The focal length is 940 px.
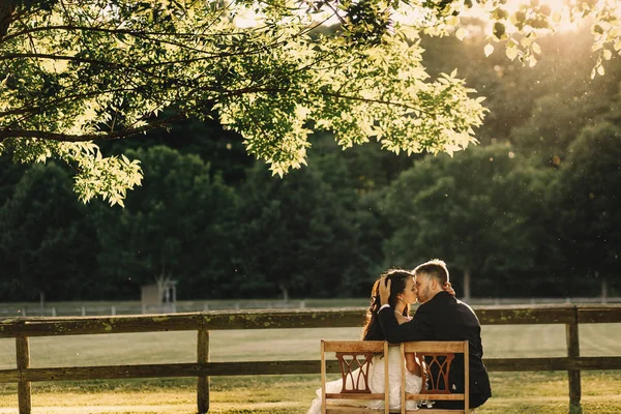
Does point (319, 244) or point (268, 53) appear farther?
point (319, 244)

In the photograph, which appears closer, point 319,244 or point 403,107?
point 403,107

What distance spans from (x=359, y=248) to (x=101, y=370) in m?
55.6

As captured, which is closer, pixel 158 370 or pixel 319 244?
pixel 158 370

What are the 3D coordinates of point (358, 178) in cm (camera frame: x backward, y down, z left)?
(-7388, -223, -376)

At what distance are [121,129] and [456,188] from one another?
54.4m

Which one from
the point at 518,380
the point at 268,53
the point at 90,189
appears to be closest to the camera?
the point at 268,53

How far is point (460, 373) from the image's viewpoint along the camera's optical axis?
669 cm

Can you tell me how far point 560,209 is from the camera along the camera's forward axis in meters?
58.1

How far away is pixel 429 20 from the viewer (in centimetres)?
1060

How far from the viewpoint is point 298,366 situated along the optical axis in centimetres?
1028

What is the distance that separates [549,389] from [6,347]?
20.9 m

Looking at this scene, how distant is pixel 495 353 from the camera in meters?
27.1

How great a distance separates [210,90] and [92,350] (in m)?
24.2

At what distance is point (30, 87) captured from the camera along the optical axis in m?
10.9

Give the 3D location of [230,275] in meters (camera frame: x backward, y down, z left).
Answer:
(-65.38, 4.76, 5.55)

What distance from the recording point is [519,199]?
61594mm

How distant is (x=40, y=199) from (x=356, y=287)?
74.1ft

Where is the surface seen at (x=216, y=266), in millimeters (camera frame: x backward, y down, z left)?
(-64812, 4083, 6426)

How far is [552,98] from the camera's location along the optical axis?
63.2 metres

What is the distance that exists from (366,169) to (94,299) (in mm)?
22506

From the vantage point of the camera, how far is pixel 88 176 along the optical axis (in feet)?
39.5

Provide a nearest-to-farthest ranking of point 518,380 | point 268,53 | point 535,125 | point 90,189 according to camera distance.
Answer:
point 268,53, point 90,189, point 518,380, point 535,125
